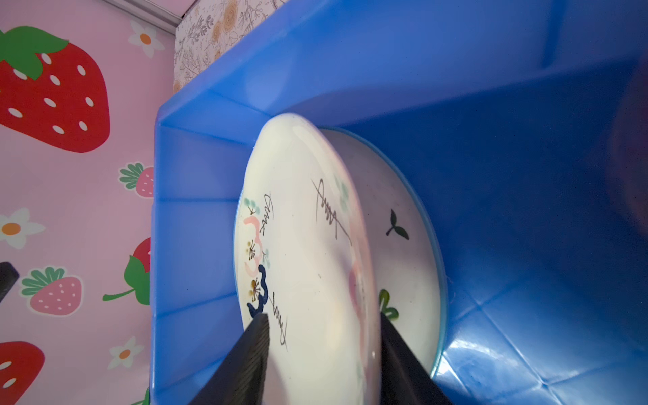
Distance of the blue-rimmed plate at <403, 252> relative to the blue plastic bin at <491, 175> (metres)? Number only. 0.060
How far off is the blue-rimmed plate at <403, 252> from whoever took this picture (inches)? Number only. 5.4
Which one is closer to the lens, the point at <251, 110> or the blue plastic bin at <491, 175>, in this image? blue plastic bin at <491, 175>
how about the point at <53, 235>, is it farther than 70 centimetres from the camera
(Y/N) N
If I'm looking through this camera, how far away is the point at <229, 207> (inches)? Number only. 9.6
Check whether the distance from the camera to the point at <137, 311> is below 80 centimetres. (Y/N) Y
